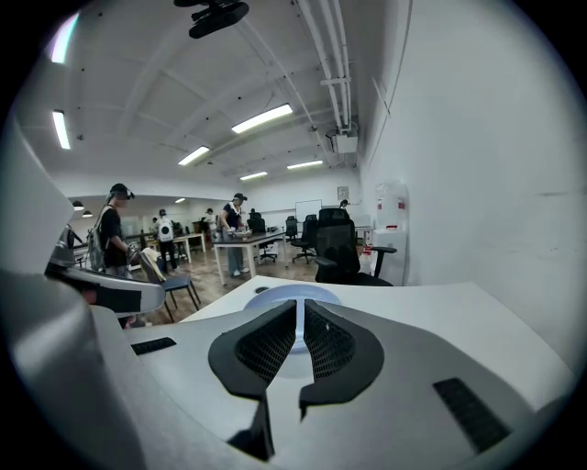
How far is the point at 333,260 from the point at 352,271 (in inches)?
9.19

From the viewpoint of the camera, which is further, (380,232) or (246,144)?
(246,144)

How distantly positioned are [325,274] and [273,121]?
11.516ft

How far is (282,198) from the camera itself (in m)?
5.263

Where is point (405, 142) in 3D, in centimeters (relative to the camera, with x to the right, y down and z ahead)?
(90.5, -78.4, 89.2)

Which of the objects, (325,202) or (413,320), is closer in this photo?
(413,320)

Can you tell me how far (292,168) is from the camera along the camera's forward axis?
490.4cm

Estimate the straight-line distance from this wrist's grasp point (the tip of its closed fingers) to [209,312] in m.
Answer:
0.380

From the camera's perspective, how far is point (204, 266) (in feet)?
9.974

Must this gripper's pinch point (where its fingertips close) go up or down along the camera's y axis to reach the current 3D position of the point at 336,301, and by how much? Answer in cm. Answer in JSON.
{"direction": "down", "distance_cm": 12.1}

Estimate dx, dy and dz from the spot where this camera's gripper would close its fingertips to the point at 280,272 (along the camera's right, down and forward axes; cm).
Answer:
(-37.6, 67.4, 247.6)

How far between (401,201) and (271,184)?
4.946m

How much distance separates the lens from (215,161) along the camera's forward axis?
4.166m

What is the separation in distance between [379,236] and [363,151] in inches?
121.49

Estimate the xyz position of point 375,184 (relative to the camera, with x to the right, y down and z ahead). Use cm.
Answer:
(139.1, -92.6, 231.1)

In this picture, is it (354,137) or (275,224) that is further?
(275,224)

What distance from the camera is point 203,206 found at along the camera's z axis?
4862 mm

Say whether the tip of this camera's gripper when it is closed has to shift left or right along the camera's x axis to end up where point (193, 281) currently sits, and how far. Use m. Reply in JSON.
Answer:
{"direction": "left", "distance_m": 2.006}

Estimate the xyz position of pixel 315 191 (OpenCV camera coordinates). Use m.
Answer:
(0.548, -1.589, 5.029)

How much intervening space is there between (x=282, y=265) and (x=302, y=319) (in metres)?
2.734

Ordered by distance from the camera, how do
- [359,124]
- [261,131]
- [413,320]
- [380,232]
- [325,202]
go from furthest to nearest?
[325,202] → [261,131] → [359,124] → [380,232] → [413,320]

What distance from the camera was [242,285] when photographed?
0.508m

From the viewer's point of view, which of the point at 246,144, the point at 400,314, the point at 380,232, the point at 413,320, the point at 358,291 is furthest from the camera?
the point at 246,144

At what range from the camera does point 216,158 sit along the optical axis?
4.012 metres

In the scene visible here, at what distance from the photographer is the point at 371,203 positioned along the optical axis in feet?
9.254

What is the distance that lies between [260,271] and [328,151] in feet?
12.827

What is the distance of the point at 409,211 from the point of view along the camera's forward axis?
3.398ft
